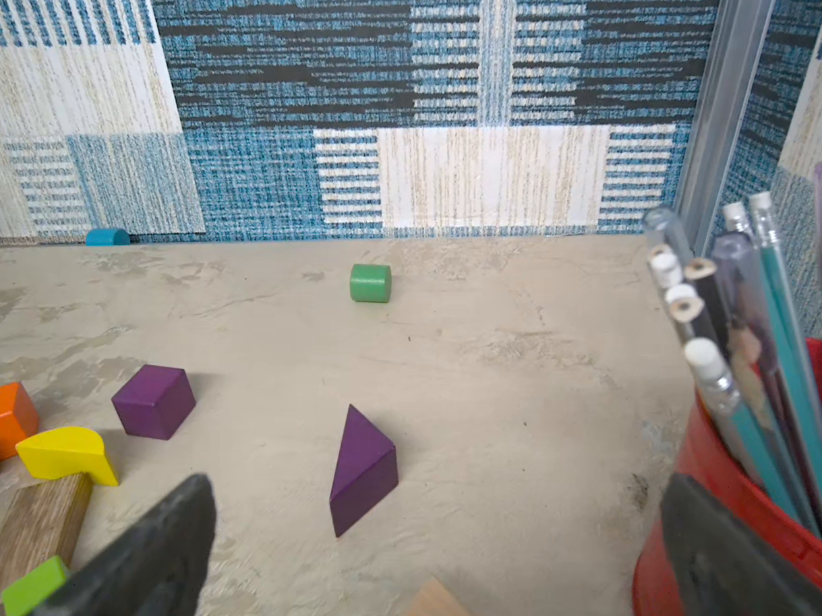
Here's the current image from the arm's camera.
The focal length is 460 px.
Operator: If this photo were cut into a left photo and a right photo, which one, left or right, would the purple cube at pixel (154,401) mostly be missing from?
Robot: right
Operator: After spinning the image a full circle, would the purple cube at pixel (154,401) lie right or left of centre?
Robot: left
